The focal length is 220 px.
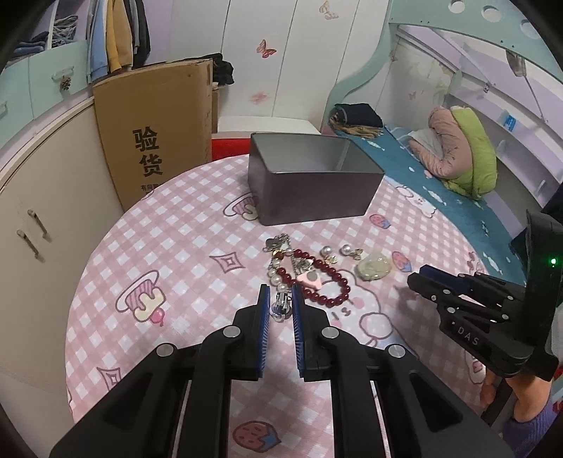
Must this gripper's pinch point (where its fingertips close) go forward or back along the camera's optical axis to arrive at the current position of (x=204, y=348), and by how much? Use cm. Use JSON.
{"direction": "back", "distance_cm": 6.2}

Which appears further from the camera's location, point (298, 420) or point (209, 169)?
point (209, 169)

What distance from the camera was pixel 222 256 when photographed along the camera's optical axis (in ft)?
0.668

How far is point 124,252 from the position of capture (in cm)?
18.4

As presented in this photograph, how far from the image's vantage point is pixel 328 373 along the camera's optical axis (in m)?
0.066

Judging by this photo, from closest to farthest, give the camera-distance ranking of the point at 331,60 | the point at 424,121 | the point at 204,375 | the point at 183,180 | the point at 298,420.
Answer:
the point at 204,375 < the point at 298,420 < the point at 183,180 < the point at 331,60 < the point at 424,121

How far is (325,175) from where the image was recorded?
0.206 meters

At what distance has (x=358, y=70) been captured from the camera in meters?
1.158

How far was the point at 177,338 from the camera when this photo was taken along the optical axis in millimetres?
144

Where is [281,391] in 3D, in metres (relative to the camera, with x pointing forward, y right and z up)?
(0.132, -0.001, -0.115)

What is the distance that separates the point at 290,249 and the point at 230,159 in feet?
0.627

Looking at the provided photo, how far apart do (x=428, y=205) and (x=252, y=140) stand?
323 mm

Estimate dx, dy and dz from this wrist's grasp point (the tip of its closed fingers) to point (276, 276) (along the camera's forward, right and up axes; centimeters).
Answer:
(6.6, -0.6, -0.2)

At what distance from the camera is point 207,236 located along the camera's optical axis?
216 millimetres

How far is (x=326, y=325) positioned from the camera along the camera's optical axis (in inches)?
3.42

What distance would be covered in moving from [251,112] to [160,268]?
1.469m

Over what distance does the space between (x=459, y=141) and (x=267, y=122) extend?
4.234 feet

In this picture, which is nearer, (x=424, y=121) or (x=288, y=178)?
(x=288, y=178)

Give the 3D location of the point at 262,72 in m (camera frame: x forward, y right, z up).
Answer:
(1.129, -0.134, 1.071)

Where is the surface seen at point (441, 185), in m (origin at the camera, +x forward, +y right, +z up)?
(1.111, 1.027, 0.332)

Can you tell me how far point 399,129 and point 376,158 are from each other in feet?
2.342

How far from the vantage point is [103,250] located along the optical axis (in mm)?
179

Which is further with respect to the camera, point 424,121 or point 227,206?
point 424,121

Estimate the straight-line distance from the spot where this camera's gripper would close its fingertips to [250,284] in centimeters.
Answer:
6.5

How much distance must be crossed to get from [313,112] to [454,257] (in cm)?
149.9

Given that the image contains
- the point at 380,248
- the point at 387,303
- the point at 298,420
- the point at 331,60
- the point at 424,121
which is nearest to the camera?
the point at 298,420

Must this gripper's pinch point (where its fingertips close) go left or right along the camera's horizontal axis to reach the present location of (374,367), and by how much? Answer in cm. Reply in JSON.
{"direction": "right", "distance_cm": 3.5}
